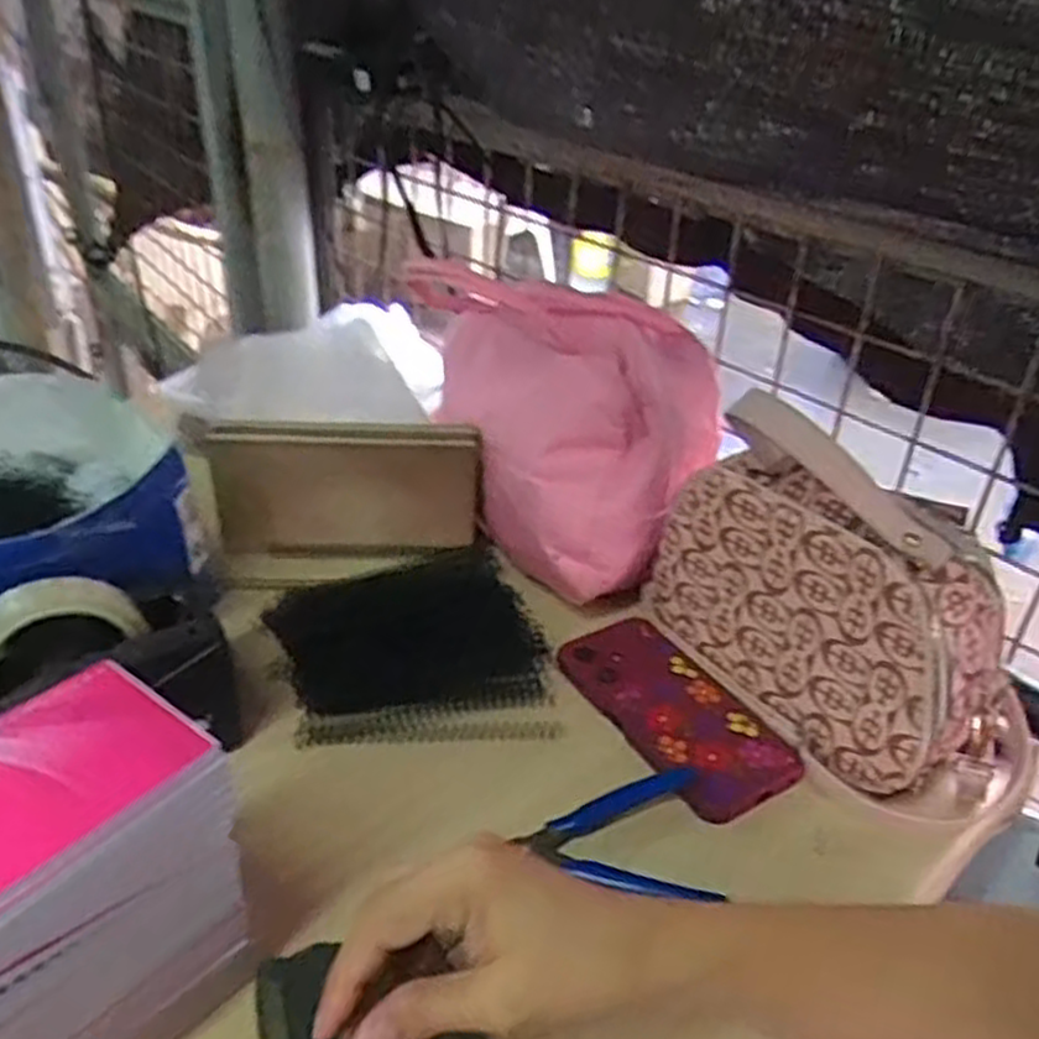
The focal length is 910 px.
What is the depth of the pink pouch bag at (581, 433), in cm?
66.1
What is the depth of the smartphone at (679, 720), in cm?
58.8
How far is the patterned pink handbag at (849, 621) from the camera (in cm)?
54.5
